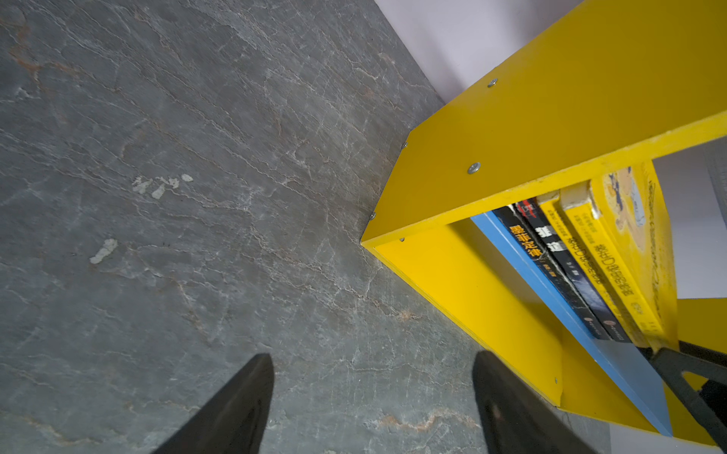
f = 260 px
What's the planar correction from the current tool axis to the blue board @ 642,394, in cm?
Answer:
right 34.2, down 23.1
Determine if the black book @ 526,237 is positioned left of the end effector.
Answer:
no
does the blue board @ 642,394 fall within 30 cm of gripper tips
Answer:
no
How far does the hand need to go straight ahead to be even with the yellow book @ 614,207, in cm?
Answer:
10.2
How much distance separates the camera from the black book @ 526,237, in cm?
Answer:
19.6
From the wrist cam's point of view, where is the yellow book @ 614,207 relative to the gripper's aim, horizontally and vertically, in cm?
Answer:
right 17.5, up 1.7
